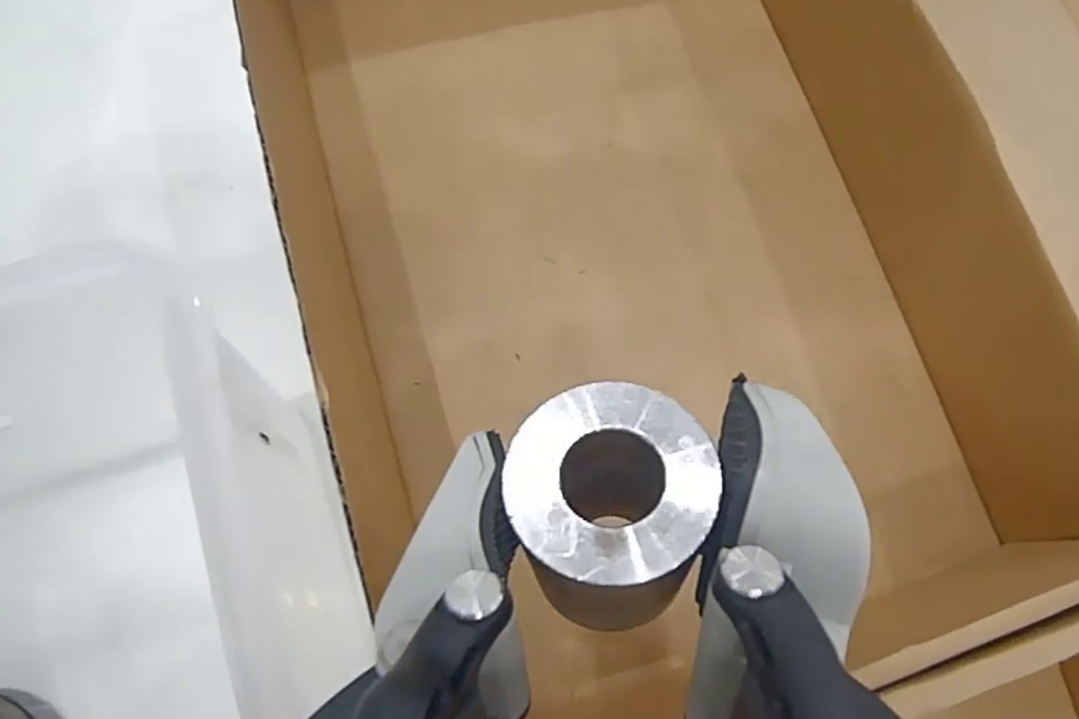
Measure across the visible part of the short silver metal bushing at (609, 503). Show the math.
True span ≈ 3.7 cm
Endpoints: (506, 457), (702, 546)
Apparent span = √((702 - 506)² + (546 - 457)²) = 215 px
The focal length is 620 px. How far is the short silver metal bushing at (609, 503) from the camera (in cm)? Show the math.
Depth = focal length × true span / apparent span = 620 × 3.7 / 215 = 10.7 cm
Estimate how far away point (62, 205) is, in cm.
22.9
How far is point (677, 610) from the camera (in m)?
0.212
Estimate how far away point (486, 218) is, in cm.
23.8
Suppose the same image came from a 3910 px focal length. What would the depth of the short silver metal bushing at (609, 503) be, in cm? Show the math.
Depth = focal length × true span / apparent span = 3910 × 3.7 / 215 = 67.3 cm
